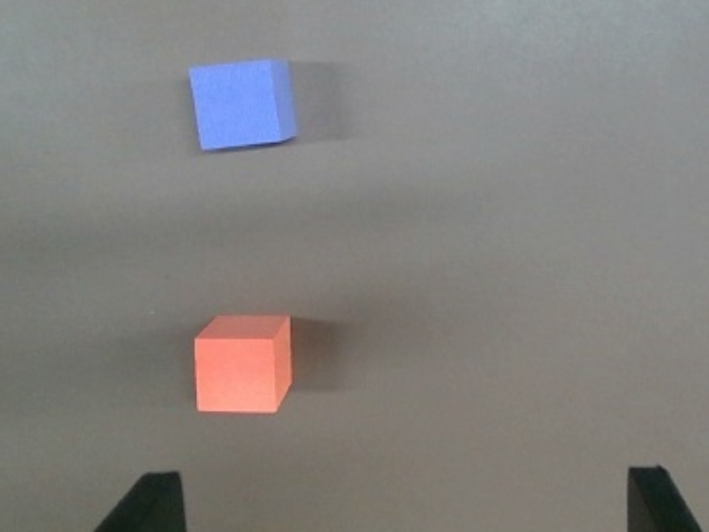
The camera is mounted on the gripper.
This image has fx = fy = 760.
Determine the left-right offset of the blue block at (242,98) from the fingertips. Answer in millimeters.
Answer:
It comes to 140 millimeters to the left.
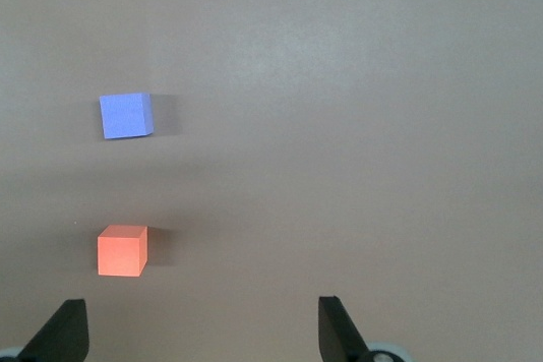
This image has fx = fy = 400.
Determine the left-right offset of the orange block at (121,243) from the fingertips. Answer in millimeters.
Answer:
It comes to 144 millimeters to the left.
